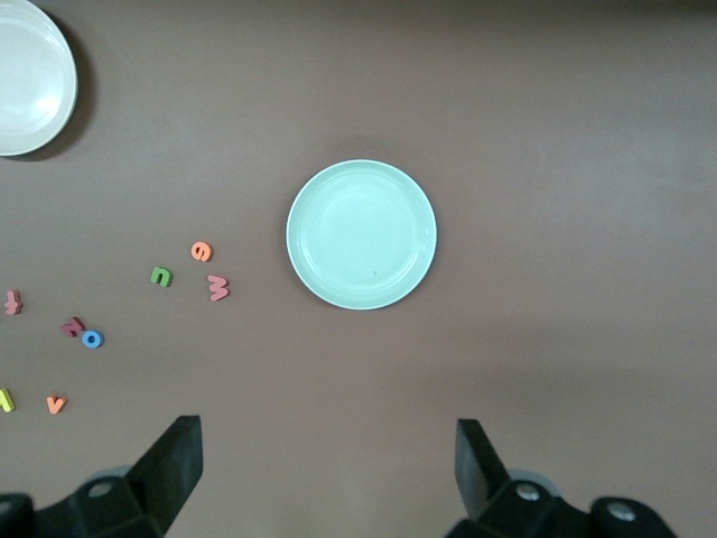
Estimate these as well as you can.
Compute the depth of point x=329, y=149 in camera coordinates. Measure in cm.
Roughly 58.6 centimetres from the viewpoint.
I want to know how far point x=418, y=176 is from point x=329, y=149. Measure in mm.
About 125 millimetres apart.
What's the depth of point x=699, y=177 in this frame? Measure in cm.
About 59.3 centimetres.
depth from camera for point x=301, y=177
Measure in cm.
The camera is 59.0 centimetres from point x=301, y=177.
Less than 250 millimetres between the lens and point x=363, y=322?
no
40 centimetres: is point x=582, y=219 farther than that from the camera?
yes
